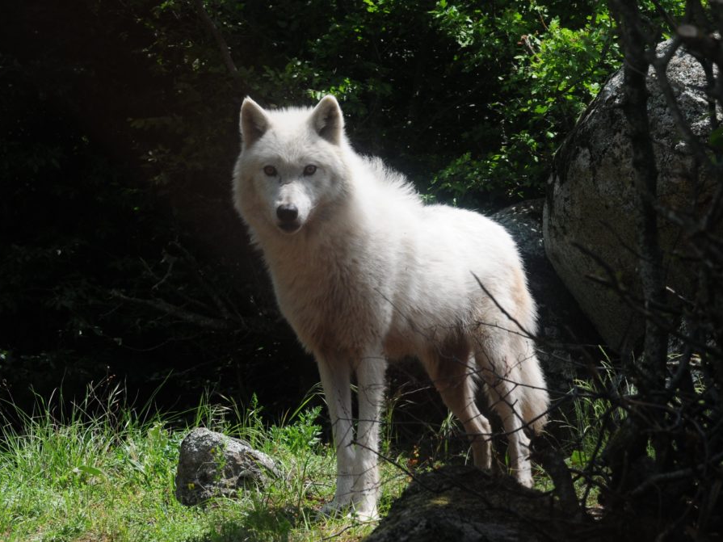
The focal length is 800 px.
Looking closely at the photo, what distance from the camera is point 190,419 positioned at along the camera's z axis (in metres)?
7.10

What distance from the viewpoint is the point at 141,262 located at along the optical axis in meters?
7.24

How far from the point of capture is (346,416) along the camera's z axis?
14.1ft

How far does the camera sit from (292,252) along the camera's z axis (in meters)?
4.46

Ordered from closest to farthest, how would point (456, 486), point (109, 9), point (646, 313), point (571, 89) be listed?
point (646, 313) < point (456, 486) < point (571, 89) < point (109, 9)

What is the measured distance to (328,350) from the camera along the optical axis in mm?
4533

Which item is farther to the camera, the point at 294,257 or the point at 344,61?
the point at 344,61

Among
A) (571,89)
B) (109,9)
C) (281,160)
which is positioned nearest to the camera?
(281,160)

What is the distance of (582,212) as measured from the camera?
553cm

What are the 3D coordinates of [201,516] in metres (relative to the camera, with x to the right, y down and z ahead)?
(-0.85, 1.31, 4.25)

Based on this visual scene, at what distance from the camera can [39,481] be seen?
187 inches

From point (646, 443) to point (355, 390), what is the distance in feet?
11.5

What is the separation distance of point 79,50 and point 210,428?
3708mm

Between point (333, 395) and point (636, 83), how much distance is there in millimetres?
2568

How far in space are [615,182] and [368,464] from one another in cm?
254

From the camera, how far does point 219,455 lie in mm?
4582

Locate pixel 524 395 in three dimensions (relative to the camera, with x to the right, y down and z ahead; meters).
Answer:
(1.04, 0.79, 5.11)

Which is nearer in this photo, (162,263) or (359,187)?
(359,187)

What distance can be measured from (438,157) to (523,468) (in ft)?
12.0

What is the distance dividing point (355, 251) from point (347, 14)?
3664mm

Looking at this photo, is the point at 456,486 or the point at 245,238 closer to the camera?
the point at 456,486

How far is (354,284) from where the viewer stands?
4.37 meters

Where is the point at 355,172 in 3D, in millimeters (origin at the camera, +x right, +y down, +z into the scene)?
(-38, -576, 4680)
